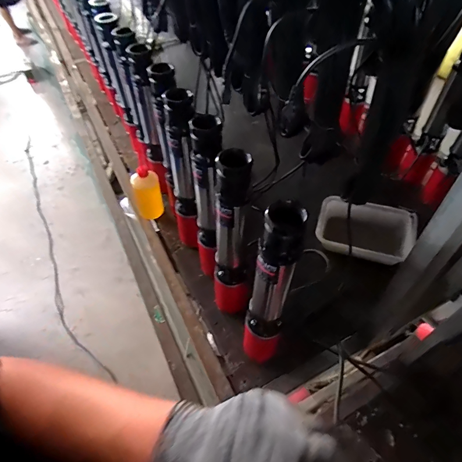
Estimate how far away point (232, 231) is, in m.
0.61
